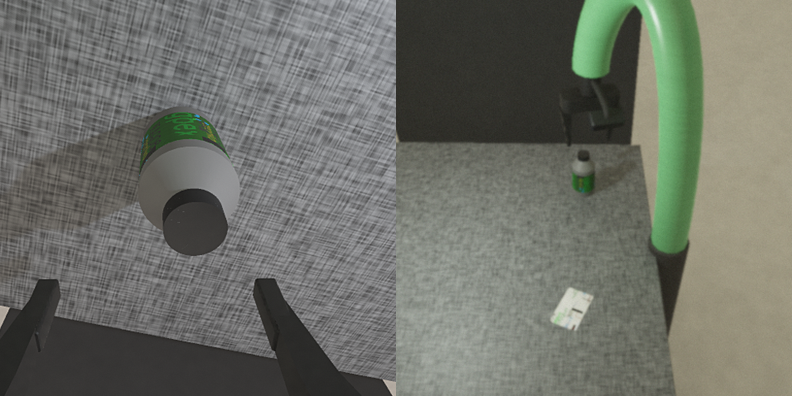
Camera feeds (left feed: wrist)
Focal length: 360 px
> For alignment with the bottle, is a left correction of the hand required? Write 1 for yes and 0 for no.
0
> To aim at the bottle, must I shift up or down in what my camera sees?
Up.
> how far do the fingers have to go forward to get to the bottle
3.2 centimeters.
